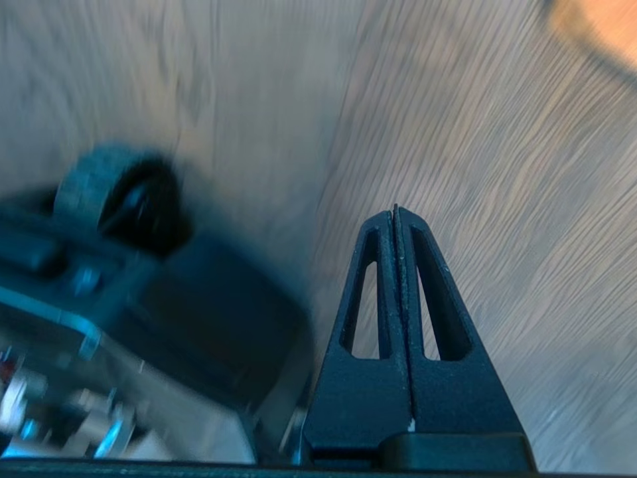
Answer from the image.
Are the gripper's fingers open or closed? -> Closed, with the fingers touching
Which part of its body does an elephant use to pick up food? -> An elephant uses its trunk to pick up food.
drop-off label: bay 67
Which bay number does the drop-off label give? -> The drop-off label gives bay 67.
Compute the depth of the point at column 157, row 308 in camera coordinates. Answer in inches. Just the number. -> 14.0
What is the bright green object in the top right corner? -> It's orange, not green; only a blurry part shows.
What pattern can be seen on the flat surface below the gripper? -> It has a streaky wood-grain pattern.
